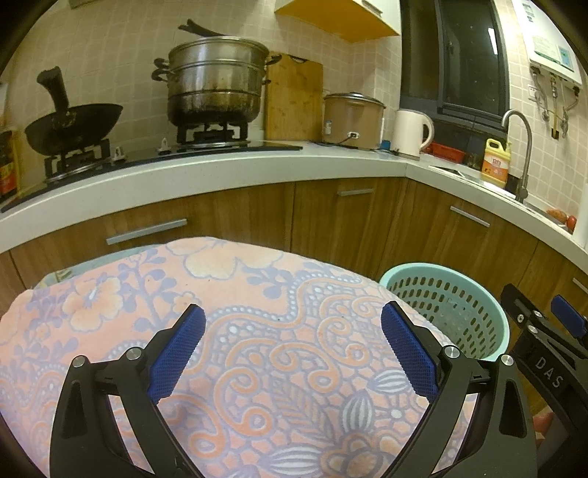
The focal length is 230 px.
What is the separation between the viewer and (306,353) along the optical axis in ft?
0.555

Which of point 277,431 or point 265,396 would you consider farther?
point 265,396

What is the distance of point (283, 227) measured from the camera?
1.574 ft

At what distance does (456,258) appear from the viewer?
58.3 centimetres

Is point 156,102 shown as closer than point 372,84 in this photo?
Yes

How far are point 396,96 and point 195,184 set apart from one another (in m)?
1.305

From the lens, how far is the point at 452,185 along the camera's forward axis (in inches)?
21.15

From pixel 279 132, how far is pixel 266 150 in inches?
21.56

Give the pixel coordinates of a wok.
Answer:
(70, 122)

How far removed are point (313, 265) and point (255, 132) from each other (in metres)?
0.823

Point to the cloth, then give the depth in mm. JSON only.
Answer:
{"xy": [257, 294], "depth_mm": 224}

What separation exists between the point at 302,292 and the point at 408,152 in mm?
945

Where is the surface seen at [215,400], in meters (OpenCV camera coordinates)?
(-0.054, 0.109, 0.123)

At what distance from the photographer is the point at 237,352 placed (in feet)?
0.532

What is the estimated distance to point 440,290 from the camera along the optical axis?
409 millimetres

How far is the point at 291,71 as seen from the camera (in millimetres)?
815

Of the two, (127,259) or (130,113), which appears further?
(130,113)

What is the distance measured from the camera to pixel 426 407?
120 millimetres

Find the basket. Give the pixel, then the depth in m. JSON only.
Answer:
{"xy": [446, 305], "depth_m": 0.404}

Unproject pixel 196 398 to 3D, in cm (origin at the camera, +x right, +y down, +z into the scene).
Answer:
(-6.9, 10.9, 12.1)
